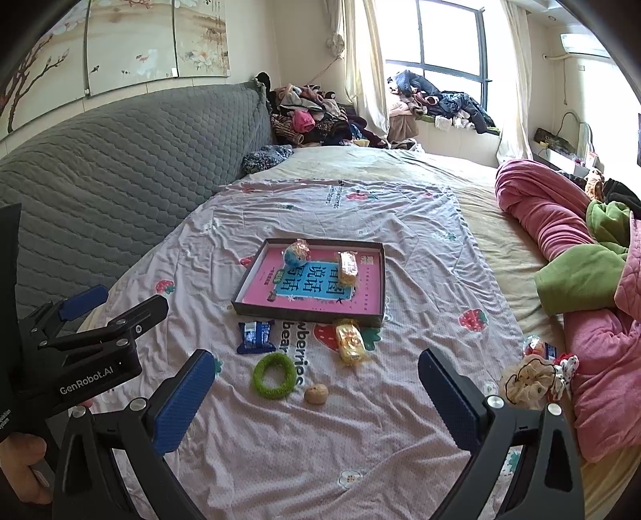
- Depth to the yellow wrapped cake at <351, 340>, please. Give it in millimetres. Answer in JSON.
- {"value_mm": 400}
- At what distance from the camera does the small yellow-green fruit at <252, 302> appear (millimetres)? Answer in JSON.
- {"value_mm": null}
- Where in the image can you see the walnut? Answer in JSON.
- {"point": [317, 394]}
